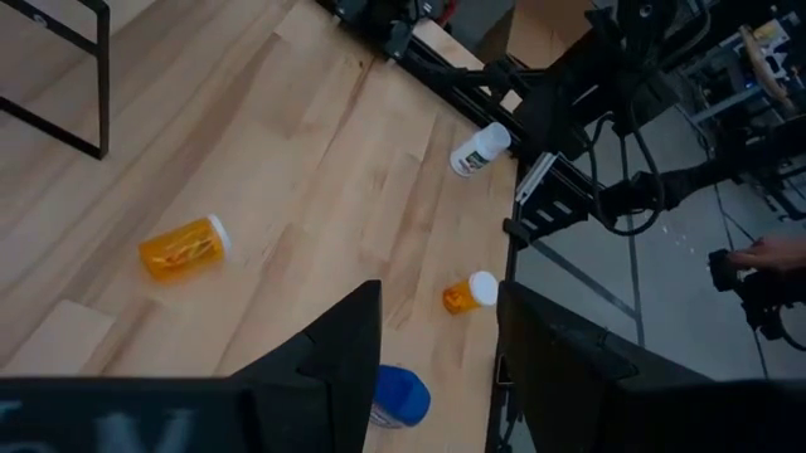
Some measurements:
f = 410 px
Input: What width must the gripper clear to close on the orange bottle at [194, 246]? Report lengths in centimeters.
Output: around 4.1 cm
Input: What width must the gripper clear to close on the white bottle at [491, 140]? Report lengths in centimeters.
Output: around 4.7 cm
Input: Give the depth of the blue bottle at [401, 402] relative to the camera. Report lengths in centimeters.
Output: around 37.3 cm
Input: whats closer to the camera the round white cap at [482, 281] or the orange bottle at [194, 246]
Output: the orange bottle
Input: What's the depth of the white bottle at [491, 140] in this frame? Report lengths in centimeters.
Output: around 61.6 cm
Input: How much length does the white bottle at [491, 140] have? Report lengths in centimeters.
Output: around 10.6 cm
